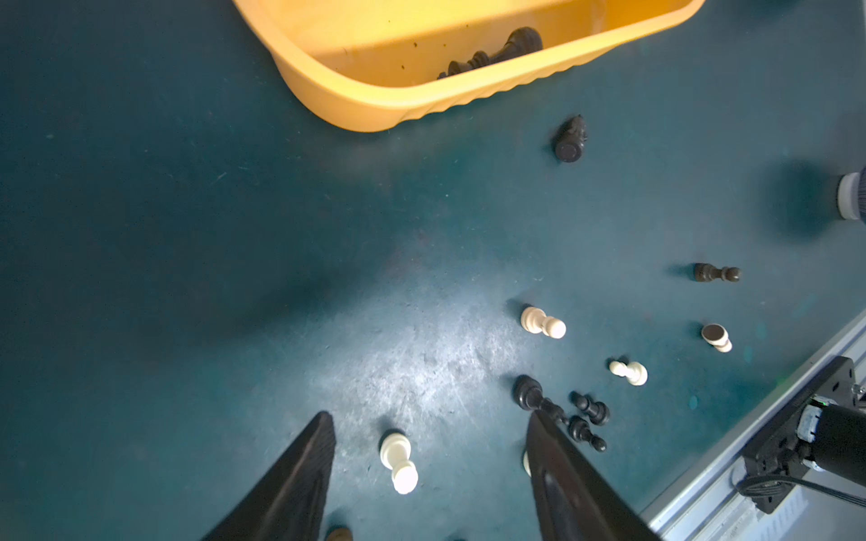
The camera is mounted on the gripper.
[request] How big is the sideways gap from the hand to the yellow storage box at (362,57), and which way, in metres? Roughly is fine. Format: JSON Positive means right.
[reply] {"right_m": -0.03}
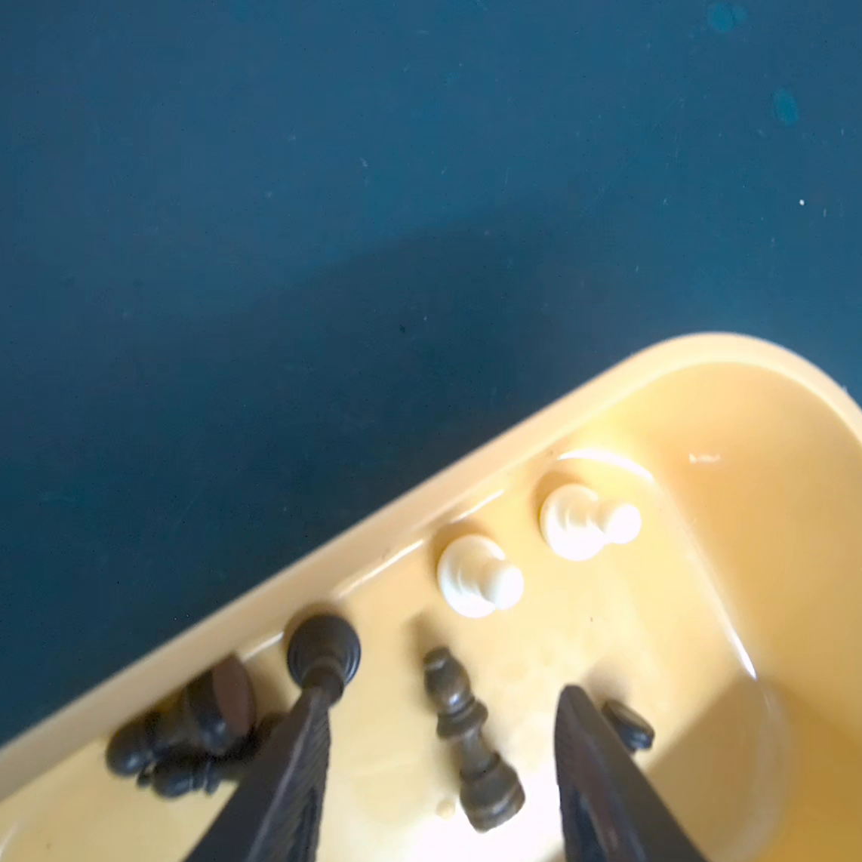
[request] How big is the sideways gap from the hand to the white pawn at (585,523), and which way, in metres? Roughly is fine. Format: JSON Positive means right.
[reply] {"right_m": 0.04}
